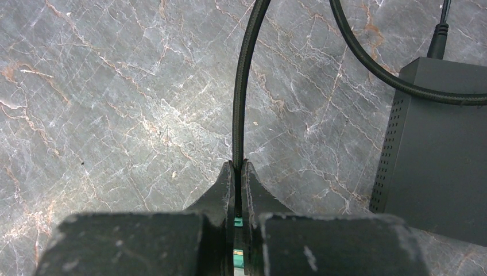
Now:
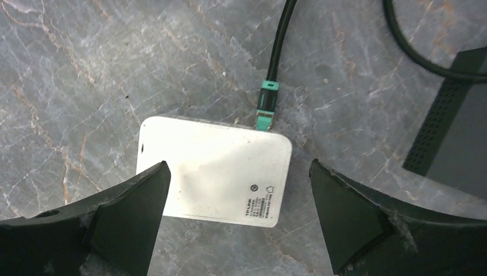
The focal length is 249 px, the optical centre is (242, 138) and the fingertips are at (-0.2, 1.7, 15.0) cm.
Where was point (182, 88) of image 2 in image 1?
[125, 150]
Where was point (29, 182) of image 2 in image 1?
[11, 247]
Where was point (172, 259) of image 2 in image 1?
out of view
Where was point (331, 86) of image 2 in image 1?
[262, 128]
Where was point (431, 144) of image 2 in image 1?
[386, 177]
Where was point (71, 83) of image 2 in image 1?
[43, 157]
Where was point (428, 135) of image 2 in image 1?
[384, 167]
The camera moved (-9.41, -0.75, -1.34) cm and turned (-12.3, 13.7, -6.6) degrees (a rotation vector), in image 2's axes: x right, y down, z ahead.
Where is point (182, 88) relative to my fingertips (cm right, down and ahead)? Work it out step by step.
Match in image 1: (125, 150)
Lens distortion: small
Corrected for the turn = (125, 150) rotated by (12.3, -13.7, 6.6) degrees = (40, 73)
Shift in x = 40 - 182 = -142 px
Pixels from centre = 40 - 242 = -202 px
Depth = (focal length × move right - pixels from centre × move ahead) / shift = (249 × (-9.41) - (-202) × (-1.34)) / (-142) = (-2343.09 - 270.68) / (-142) = -2613.77 / (-142) = 18.4 cm
Right of the camera = (x - centre x) × depth / focal length = (182 - 242) × 18.4 / 249 = -4.4 cm
Down from the camera = (y - centre y) × depth / focal length = (88 - 138) × 18.4 / 249 = -3.7 cm
From the fingertips = (right, down, depth) - fingertips = (-4.4, -3.7, 18.4) - (-0.2, 1.7, 15.0) = (-4.2, -5.4, 3.4) cm
Would closing now pinch that exact spot? no
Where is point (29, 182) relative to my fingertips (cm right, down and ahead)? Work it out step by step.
Match in image 1: (11, 247)
Lens distortion: small
Corrected for the turn = (11, 247) rotated by (12.3, -13.7, 6.6) degrees = (-122, 175)
Shift in x = -122 - 29 = -151 px
Pixels from centre = -122 - 242 = -364 px
Depth = (focal length × move right - pixels from centre × move ahead) / shift = (249 × (-9.41) - (-364) × (-1.34)) / (-151) = (-2343.09 - 487.76) / (-151) = -2830.85 / (-151) = 18.7 cm
Right of the camera ≈ -16.2 cm
Down from the camera ≈ 3.3 cm
From the fingertips = (right, down, depth) - fingertips = (-16.2, 3.3, 18.7) - (-0.2, 1.7, 15.0) = (-16.0, 1.6, 3.7) cm
Would closing now pinch that exact spot? no
